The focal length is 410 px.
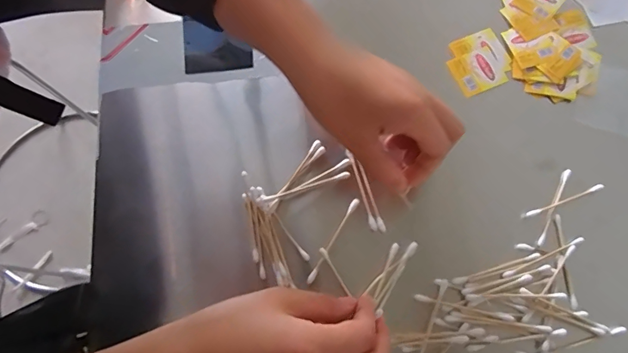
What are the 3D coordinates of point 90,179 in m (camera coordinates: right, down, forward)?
(-0.468, 0.006, 0.884)

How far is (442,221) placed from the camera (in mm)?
441

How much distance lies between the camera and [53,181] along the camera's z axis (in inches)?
33.92

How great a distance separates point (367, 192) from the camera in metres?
0.330

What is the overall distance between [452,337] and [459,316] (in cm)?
1.7

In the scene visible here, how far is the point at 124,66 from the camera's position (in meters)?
0.376

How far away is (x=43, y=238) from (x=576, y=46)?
0.928 meters

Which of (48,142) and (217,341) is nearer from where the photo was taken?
(217,341)

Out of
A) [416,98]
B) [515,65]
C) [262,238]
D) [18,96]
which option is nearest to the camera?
[416,98]

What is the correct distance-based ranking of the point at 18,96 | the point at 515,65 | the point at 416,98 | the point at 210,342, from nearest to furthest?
1. the point at 210,342
2. the point at 416,98
3. the point at 515,65
4. the point at 18,96

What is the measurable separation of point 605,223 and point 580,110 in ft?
0.440

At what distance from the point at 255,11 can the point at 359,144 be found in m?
0.107

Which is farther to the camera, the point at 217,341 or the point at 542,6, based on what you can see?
the point at 542,6

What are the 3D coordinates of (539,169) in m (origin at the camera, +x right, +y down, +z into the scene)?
(0.211, -0.007, 0.371)

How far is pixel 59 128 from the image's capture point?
88.0 centimetres

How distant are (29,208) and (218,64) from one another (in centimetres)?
68.4

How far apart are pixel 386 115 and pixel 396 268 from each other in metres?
0.122

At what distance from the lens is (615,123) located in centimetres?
33.7

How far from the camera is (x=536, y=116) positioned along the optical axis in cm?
36.0

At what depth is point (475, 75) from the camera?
360 mm

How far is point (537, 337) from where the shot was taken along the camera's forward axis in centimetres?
29.3

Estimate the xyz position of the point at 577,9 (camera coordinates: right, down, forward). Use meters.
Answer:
(0.255, -0.161, 0.381)
